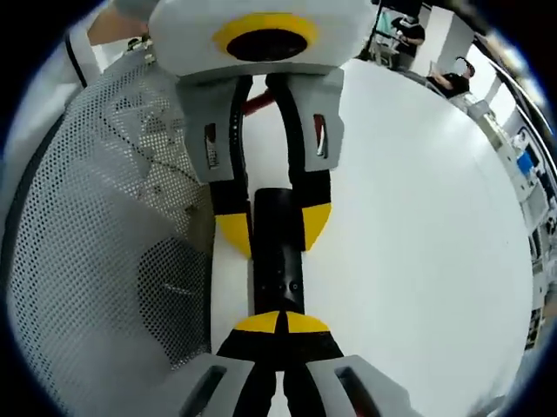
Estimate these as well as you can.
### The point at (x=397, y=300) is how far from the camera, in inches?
Close to 5.5 inches.

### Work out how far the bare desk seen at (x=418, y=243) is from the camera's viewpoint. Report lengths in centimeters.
Depth: 16.2 centimeters.

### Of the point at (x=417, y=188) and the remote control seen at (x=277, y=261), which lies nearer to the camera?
The remote control seen at (x=277, y=261) is in front.

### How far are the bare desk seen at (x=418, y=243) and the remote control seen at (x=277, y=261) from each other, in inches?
approx 6.2 inches

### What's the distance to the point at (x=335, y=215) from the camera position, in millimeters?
Close to 170 millimeters.

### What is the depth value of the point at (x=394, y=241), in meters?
Somewhere near 0.162 meters.

